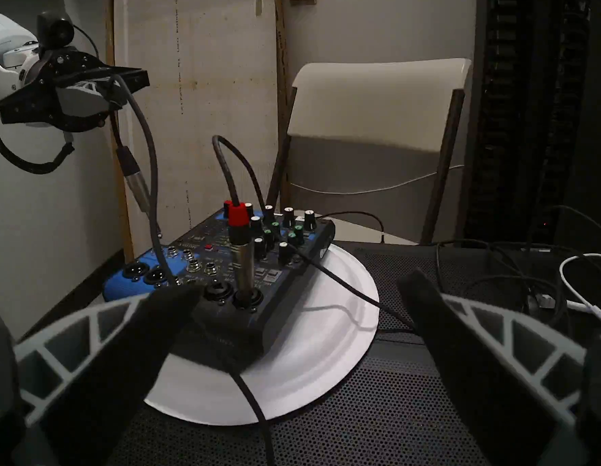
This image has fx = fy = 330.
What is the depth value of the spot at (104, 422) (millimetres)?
It's 70 millimetres away.
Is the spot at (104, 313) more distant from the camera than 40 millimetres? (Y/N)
Y
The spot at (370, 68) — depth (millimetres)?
Roughly 806 millimetres.
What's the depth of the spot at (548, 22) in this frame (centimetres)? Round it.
Close to 72 centimetres.
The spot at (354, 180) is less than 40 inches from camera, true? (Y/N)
N
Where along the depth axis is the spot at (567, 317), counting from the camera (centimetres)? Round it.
Maybe 26 centimetres.
